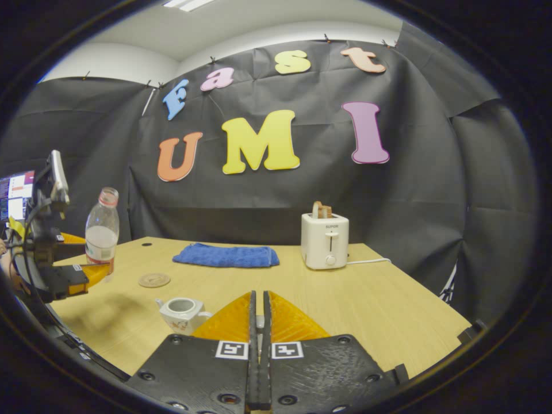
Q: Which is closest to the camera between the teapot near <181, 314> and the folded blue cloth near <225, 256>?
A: The teapot
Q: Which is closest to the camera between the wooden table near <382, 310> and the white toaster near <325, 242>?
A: The wooden table
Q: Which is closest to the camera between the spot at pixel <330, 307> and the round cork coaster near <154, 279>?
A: The spot at pixel <330, 307>
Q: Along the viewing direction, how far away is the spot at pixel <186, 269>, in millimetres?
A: Roughly 482mm
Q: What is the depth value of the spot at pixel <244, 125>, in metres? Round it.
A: Roughly 0.80m
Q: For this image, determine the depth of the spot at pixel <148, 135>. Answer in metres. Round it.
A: Roughly 0.97m
